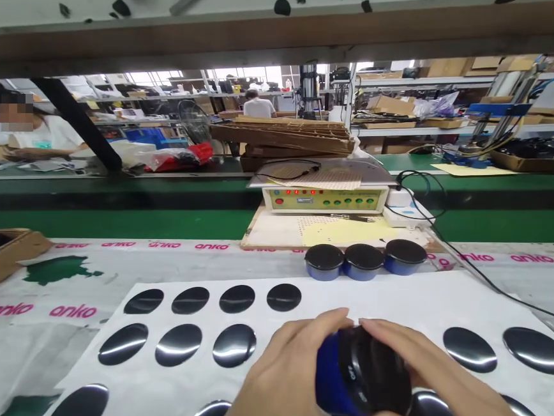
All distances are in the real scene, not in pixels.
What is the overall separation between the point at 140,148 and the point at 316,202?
3.190ft

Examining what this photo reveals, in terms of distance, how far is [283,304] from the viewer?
0.290 metres

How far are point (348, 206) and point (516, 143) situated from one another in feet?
2.915

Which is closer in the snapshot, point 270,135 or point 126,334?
point 126,334

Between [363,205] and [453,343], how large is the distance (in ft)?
0.962

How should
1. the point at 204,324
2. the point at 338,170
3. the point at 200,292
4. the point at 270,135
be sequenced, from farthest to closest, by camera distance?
the point at 270,135 > the point at 338,170 > the point at 200,292 > the point at 204,324

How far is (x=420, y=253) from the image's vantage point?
28.3cm

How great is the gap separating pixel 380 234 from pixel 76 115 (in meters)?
1.008

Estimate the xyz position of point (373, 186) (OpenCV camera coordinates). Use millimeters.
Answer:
(191, -58, 367)

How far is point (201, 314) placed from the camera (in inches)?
11.73

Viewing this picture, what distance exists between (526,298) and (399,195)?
269 mm

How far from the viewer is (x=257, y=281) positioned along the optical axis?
330 mm

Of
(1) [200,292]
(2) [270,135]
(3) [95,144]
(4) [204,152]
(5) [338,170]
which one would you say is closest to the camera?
(1) [200,292]

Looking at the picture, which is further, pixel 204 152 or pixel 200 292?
pixel 204 152

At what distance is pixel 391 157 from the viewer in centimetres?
210.6

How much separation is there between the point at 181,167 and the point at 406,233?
35.17 inches

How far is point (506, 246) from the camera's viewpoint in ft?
1.069

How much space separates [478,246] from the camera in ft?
1.113

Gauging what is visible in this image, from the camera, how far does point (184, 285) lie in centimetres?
34.4

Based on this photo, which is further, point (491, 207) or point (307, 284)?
point (491, 207)

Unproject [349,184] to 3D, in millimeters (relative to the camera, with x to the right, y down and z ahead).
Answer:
(143, -60, 372)

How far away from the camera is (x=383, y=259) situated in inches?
11.41

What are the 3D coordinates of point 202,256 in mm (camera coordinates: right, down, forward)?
(-132, 116, 389)
